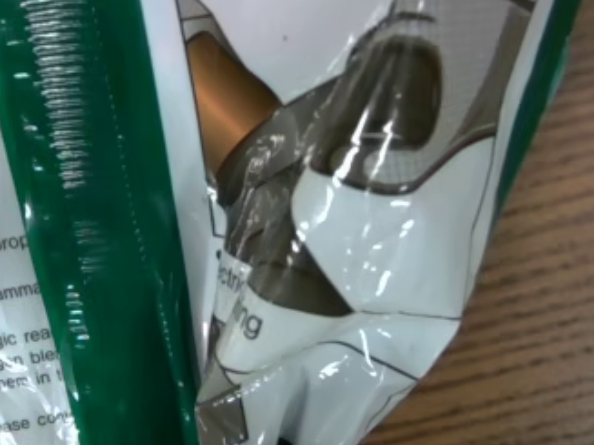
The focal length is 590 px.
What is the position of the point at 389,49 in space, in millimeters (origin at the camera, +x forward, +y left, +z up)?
(70, -10, 20)

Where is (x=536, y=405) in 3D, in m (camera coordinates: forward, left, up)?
(0.096, -0.039, -0.030)

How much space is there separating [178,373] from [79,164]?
0.036m

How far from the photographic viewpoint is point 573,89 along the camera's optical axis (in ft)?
0.289

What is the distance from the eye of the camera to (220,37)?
79 millimetres

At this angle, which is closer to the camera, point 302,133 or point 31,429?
point 302,133

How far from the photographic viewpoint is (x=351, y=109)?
0.071 meters

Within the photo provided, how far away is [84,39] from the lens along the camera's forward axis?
0.270 feet

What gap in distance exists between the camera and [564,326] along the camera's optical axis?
0.093 metres

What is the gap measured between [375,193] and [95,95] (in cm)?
4.3

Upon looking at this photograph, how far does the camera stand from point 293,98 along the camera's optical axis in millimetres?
77

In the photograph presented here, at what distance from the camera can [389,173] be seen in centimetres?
7.1

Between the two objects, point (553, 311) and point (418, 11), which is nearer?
point (418, 11)

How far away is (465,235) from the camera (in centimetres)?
7.5

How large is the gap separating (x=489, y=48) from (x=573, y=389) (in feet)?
0.186

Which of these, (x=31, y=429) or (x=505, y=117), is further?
(x=31, y=429)

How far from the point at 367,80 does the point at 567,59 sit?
3.5 centimetres

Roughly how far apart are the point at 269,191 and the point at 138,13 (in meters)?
0.031

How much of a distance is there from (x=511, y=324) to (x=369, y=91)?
47 mm

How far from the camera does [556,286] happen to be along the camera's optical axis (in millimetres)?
92

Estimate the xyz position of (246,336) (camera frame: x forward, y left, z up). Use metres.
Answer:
(0.072, 0.006, -0.014)
